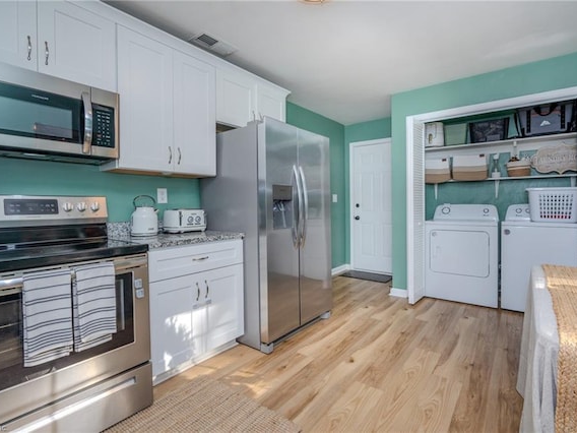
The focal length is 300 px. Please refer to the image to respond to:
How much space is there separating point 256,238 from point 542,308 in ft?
5.66

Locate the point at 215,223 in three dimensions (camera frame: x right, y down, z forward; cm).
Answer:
(-63, 6, 260)

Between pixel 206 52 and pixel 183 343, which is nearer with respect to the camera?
pixel 183 343

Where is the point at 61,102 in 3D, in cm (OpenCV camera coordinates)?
(-125, -63, 168)

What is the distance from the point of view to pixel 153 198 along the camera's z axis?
8.05 feet

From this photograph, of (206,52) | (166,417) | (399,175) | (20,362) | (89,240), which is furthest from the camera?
(399,175)

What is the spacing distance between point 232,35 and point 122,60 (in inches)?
32.1

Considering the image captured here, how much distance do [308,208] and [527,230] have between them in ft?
7.42

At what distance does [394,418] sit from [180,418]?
1.14 metres

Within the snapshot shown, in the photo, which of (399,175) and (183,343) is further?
(399,175)

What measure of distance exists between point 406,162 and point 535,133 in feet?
4.28

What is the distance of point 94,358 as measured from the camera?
1487 mm

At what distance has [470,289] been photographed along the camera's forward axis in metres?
3.24

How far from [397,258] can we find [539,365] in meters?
2.76

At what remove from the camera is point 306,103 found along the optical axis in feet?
12.6

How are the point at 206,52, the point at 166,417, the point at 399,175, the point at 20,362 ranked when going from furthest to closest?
1. the point at 399,175
2. the point at 206,52
3. the point at 166,417
4. the point at 20,362

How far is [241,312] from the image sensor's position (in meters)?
2.40

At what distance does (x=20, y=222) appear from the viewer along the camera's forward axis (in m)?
1.69

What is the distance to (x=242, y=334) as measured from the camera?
2.42 m

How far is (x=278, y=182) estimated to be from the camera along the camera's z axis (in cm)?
237

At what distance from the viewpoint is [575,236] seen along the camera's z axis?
2691 millimetres

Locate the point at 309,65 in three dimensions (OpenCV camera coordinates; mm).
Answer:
(198, -1402, 2755)
